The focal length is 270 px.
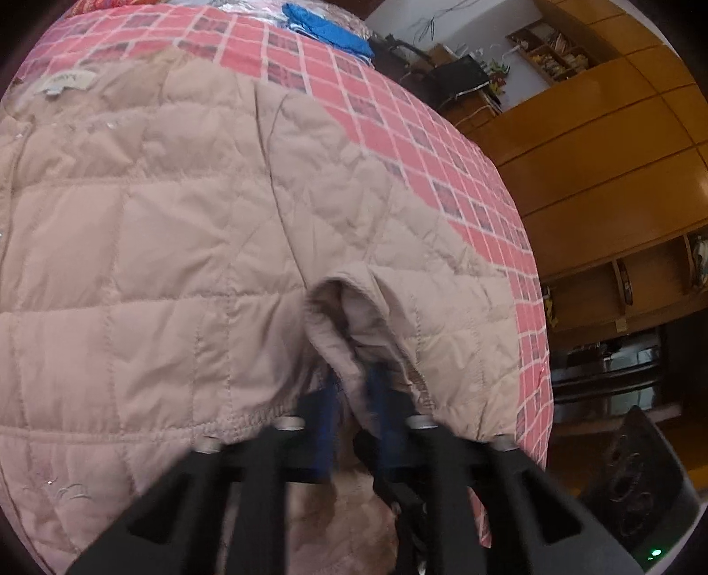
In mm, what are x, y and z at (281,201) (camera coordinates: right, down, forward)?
(-39, -53, 134)

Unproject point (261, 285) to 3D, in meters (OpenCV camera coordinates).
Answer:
(-0.042, -0.007, 0.118)

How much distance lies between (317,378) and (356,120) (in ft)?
0.761

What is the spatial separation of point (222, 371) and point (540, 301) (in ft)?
1.765

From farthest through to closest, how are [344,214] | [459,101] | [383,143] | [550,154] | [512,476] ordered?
1. [459,101]
2. [550,154]
3. [383,143]
4. [344,214]
5. [512,476]

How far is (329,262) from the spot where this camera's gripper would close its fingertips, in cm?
5.9

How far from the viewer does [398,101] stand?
292 mm

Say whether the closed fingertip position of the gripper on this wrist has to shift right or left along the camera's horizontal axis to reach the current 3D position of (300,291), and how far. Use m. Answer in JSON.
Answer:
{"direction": "left", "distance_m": 0.026}

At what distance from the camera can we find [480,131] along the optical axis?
1.335 metres

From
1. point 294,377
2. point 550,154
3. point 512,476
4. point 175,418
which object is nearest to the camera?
point 512,476

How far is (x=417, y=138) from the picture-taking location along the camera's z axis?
0.928ft

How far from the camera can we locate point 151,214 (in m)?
0.091

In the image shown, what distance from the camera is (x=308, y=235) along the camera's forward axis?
0.457ft

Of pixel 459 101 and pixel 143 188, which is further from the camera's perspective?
pixel 459 101

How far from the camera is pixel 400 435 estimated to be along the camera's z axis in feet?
0.247

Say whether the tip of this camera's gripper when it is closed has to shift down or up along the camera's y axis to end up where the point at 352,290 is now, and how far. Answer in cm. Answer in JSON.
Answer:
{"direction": "up", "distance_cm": 3.9}

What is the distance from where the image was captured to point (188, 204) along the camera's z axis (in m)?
0.103

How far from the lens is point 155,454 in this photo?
0.229 feet

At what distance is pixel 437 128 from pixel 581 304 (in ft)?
4.667

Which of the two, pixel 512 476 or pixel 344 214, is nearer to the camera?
pixel 512 476

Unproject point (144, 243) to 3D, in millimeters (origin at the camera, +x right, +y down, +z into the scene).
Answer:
(-89, -24, 88)

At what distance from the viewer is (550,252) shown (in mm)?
1095

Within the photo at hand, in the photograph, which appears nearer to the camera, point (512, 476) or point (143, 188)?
point (512, 476)

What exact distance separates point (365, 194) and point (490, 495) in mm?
175

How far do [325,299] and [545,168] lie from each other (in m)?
1.567

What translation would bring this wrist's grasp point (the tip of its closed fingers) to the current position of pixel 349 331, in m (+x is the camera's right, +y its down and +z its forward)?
(-0.002, -0.022, -0.018)

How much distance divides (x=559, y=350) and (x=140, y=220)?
197.9 cm
